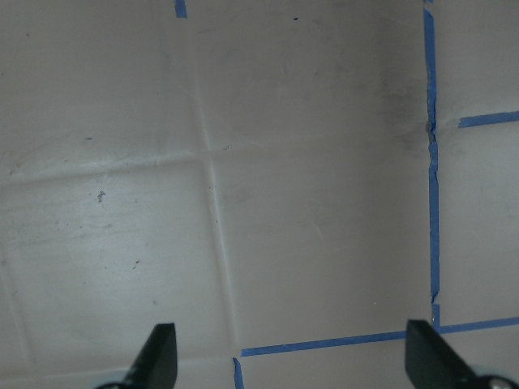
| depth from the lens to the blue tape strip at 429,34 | 37 centimetres |
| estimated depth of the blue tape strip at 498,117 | 39 centimetres |
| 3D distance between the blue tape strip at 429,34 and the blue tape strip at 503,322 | 34 centimetres |
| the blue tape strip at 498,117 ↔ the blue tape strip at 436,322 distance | 24 centimetres |
